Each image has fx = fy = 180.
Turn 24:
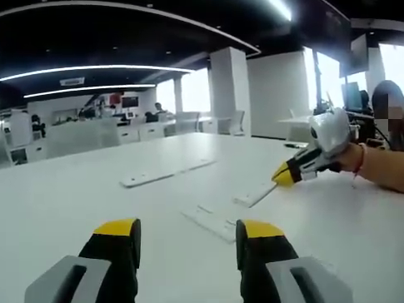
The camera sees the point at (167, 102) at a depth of 6.12 m.
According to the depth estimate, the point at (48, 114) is 4.23 m from the camera.
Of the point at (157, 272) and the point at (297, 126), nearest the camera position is the point at (157, 272).
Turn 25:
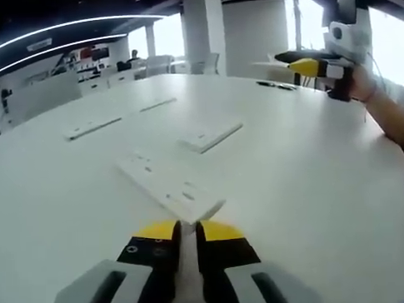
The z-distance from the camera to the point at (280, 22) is 3.54 m.
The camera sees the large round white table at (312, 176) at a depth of 0.18 m.
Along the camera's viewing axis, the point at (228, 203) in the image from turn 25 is 0.16 m out.
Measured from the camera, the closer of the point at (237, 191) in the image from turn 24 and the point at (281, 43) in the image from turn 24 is the point at (237, 191) in the image from turn 24.
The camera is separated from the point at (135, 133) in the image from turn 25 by 0.30 m.
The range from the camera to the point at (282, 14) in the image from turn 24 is 2.68 m.
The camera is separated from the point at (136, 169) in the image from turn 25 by 0.20 m.
